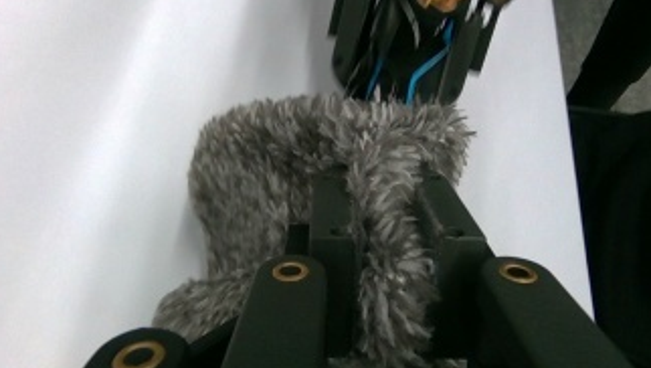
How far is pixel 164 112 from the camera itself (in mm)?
199

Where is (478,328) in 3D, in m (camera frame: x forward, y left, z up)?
(0.077, -0.027, -0.025)

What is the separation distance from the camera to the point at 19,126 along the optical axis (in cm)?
19.4

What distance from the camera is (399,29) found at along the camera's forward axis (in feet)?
0.487

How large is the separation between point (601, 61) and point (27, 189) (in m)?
0.490

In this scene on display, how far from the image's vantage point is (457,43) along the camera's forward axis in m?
0.150

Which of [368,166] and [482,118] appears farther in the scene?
[482,118]

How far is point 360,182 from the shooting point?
0.294 feet

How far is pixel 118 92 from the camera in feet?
0.662

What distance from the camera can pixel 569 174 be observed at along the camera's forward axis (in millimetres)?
197

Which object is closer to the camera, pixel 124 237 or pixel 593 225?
pixel 124 237

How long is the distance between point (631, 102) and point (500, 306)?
1.171 metres

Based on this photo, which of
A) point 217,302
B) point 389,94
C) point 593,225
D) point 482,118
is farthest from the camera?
point 593,225

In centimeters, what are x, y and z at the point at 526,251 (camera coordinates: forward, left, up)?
(18.5, -8.6, -2.9)

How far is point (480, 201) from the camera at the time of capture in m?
0.191

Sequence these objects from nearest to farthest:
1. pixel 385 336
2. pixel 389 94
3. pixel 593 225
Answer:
pixel 385 336 < pixel 389 94 < pixel 593 225

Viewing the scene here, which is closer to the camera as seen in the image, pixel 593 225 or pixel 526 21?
pixel 526 21

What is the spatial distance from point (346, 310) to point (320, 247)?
12 mm

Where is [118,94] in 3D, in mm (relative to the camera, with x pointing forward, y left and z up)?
(201, 95, 41)

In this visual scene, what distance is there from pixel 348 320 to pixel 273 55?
6.32 inches

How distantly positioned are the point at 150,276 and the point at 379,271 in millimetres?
126

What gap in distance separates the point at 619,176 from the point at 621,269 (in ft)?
0.217

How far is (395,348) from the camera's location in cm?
7.7
